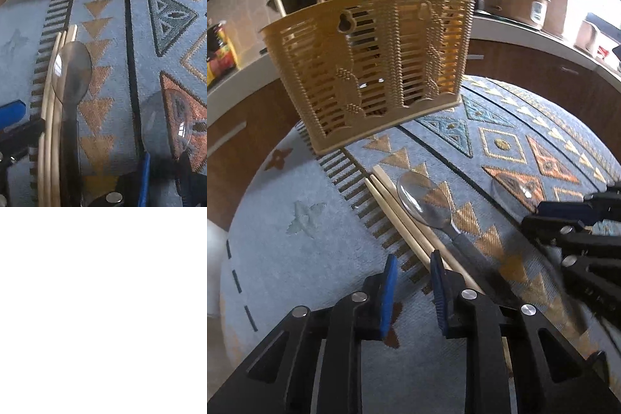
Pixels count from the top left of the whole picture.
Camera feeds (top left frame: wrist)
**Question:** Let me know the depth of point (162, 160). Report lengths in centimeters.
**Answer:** approx. 12.4 cm

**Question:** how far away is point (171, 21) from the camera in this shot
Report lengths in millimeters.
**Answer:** approx. 160 mm

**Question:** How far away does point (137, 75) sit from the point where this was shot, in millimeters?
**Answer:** approx. 150 mm

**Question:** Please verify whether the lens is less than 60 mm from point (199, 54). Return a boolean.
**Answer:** false

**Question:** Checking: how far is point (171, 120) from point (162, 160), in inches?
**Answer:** approx. 1.1 in

